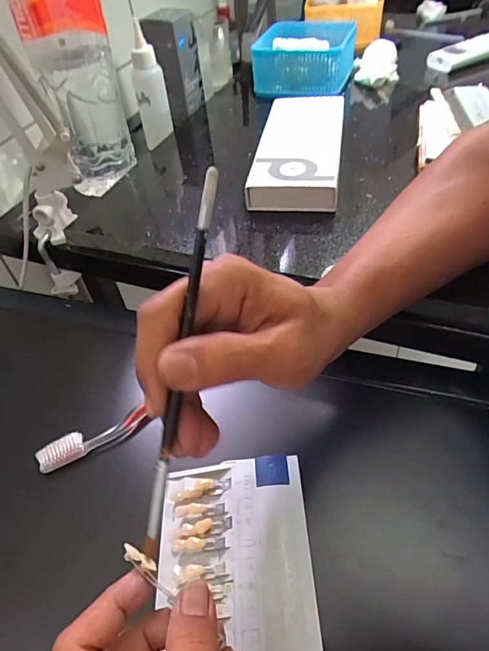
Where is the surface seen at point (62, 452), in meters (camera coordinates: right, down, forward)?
(-0.146, 0.102, 0.354)

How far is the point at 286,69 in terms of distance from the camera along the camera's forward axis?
0.620 meters

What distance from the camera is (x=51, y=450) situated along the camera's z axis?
0.353 m

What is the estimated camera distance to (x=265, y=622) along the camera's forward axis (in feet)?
0.854

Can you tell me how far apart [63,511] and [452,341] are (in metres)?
0.412

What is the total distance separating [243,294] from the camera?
22.8 centimetres

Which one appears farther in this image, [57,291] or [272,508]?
[57,291]

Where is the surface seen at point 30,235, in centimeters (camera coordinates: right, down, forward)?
(-23.4, -9.8, 48.1)

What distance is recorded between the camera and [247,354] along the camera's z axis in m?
0.210

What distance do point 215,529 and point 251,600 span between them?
0.051 metres

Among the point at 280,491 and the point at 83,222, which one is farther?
the point at 83,222

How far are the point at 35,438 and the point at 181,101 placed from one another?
1.572ft

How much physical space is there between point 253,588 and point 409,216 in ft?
0.897

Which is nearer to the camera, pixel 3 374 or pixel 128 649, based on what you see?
pixel 128 649

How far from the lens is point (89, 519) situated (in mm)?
463

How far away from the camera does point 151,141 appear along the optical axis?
0.586 metres

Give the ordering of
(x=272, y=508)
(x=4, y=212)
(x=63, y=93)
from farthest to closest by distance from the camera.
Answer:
(x=4, y=212) → (x=63, y=93) → (x=272, y=508)

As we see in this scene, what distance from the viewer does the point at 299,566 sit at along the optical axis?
0.923ft

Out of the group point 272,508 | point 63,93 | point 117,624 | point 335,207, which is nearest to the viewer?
point 117,624

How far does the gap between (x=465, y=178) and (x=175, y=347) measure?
0.834 feet

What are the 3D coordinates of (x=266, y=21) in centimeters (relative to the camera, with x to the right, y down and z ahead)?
(4.4, -61.3, 88.8)

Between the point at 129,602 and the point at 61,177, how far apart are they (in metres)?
0.386

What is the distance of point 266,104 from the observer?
0.652 m
